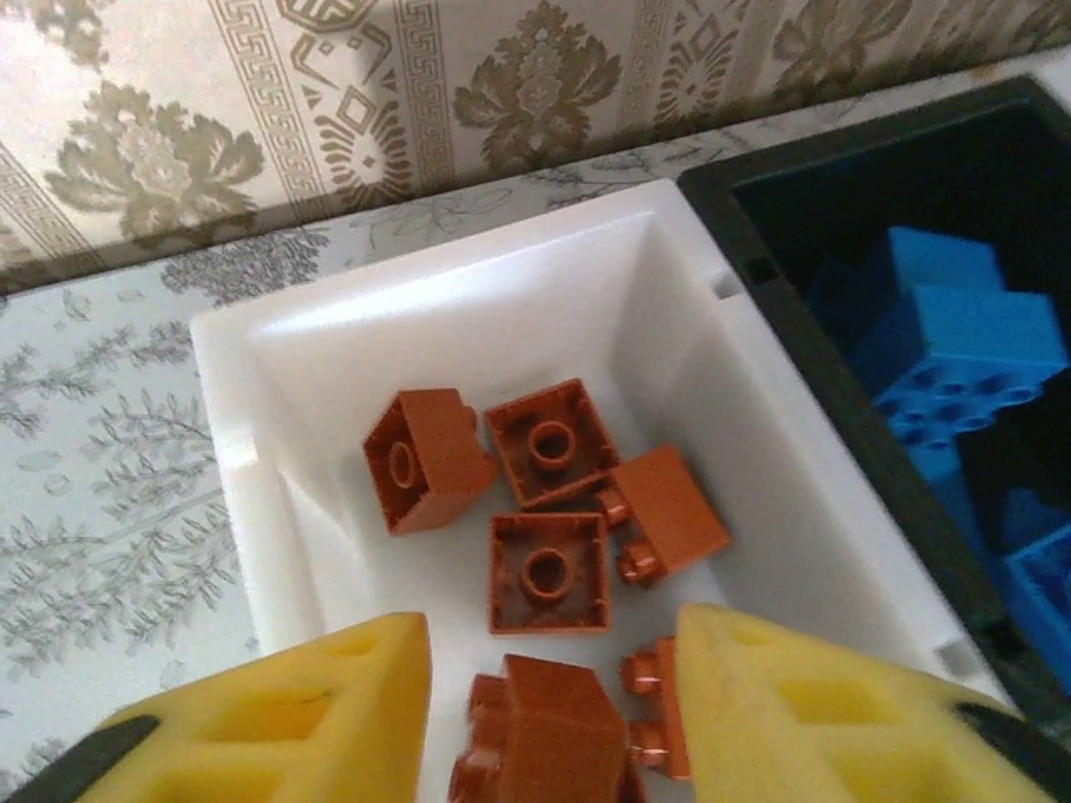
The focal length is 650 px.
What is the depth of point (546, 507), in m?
0.18
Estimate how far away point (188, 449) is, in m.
0.21
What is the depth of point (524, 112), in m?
0.26
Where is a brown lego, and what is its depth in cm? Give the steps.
Location: (653, 492)
Edge pixels: (626, 464), (681, 567)
Size in pixels = √((681 − 626)² + (567 − 464)²) = 117 px
True size ≈ 3.1 cm
Distance from the camera = focal length × true size ÷ size in pixels = 650 × 3.1 ÷ 117 = 17.2 cm
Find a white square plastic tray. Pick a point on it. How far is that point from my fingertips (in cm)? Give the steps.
Where the fingertips would meet: pixel (553, 640), depth ≈ 9.4 cm
White square plastic tray: pixel (611, 291), depth ≈ 18.0 cm
Forward = object depth − fingertip depth = 18.0 − 9.4 = 8.6 cm
Right of the fingertips ≈ 1.8 cm
Down from the fingertips ≈ -6.5 cm
Total distance = √(forward² + right² + down²) = √(8.6² + 1.8² + (-6.5)²) = 10.9 cm
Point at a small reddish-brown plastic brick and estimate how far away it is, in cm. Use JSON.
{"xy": [429, 464], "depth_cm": 17.3}
